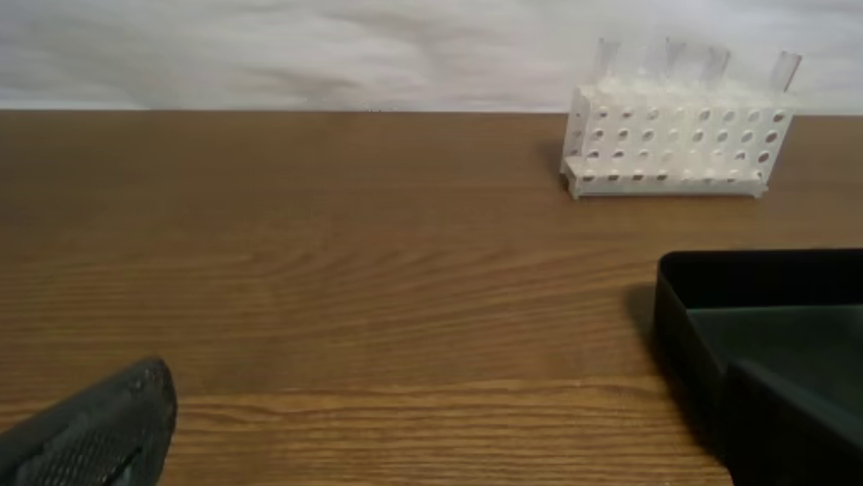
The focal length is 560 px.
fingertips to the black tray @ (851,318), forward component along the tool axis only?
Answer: 238 millimeters
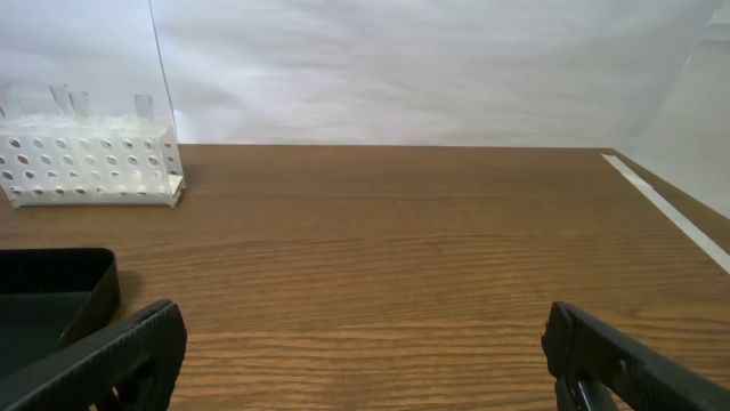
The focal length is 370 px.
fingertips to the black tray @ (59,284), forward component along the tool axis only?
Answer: 172 millimeters
